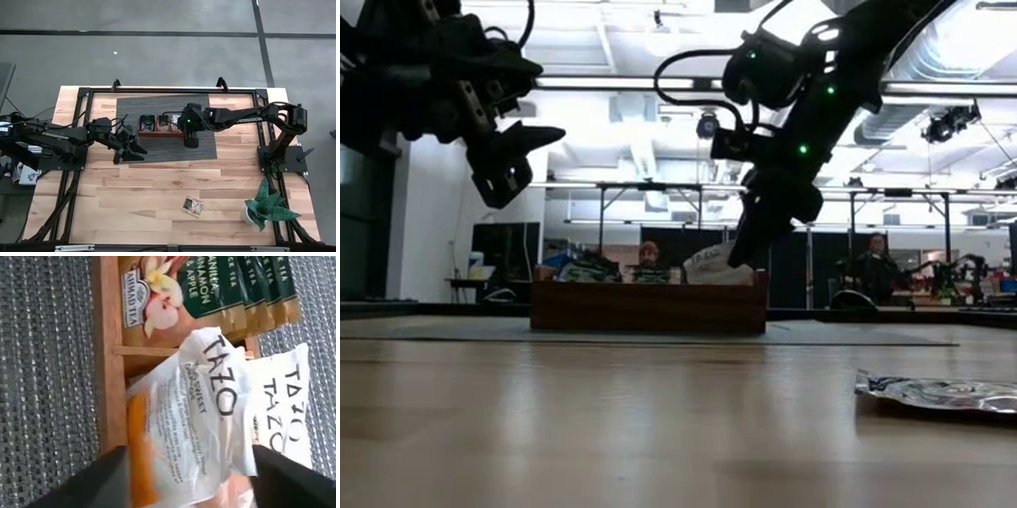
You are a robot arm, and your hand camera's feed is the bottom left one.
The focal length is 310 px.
In 3D, how far are the fingertips from the orange-and-white tea sachet @ column 183, row 438 (centimeters)? No need to be exact. Reply in plain English. -> Measured from the fingertips, the orange-and-white tea sachet @ column 183, row 438 is 1 cm away.
